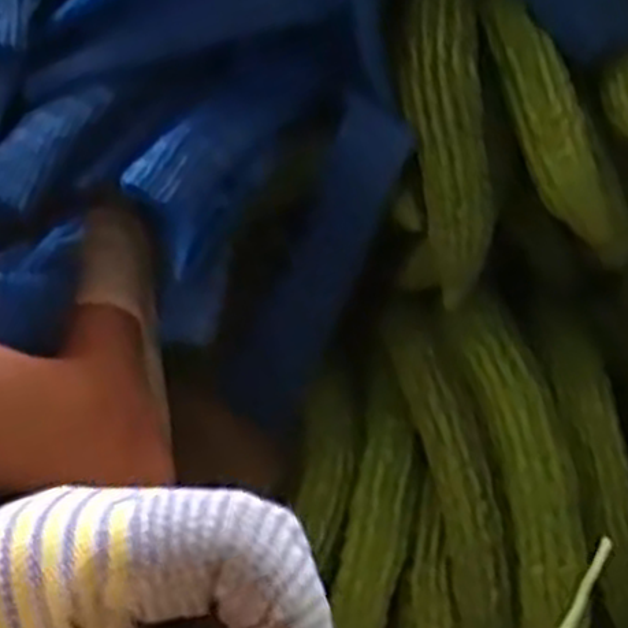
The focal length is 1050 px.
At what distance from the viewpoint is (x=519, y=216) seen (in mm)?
665

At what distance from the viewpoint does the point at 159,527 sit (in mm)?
202

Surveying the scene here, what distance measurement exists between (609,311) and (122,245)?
32.4cm

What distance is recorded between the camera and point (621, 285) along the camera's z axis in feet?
2.261

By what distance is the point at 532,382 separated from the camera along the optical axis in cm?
61.3

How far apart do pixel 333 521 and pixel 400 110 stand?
0.257m

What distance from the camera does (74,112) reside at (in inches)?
26.24

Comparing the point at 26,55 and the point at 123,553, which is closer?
the point at 123,553

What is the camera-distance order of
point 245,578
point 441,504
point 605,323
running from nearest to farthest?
point 245,578 < point 441,504 < point 605,323

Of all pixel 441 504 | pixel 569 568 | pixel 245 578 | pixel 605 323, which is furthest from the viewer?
pixel 605 323

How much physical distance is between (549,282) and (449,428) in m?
0.124

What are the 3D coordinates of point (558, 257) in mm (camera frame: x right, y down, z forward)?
(160, -37, 680)

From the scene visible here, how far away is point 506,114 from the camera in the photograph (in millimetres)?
631

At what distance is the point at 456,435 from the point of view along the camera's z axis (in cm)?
64.5

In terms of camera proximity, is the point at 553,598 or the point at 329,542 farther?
the point at 329,542

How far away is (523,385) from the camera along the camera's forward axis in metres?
0.611

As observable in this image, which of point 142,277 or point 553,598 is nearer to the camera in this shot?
point 553,598

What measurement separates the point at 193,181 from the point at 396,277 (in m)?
0.143

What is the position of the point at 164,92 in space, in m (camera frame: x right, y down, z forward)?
(-0.093, -0.138, 0.662)

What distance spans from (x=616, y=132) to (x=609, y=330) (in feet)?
0.487

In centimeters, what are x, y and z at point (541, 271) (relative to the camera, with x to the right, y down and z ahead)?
(15.0, -2.8, 68.6)

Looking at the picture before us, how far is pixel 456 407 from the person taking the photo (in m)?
0.648

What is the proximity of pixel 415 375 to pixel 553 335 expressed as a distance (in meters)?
0.108
